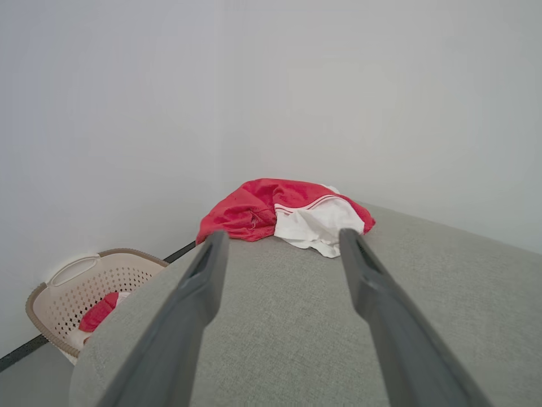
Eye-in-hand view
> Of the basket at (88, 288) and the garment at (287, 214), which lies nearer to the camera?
garment
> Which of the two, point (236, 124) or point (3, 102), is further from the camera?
point (236, 124)
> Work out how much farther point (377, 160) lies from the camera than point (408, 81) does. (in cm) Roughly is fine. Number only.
9
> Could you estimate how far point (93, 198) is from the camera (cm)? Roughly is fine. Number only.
60
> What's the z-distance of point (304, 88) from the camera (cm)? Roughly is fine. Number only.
64
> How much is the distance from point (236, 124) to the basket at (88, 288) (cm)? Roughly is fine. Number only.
53
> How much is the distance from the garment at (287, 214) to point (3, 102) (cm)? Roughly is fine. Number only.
47
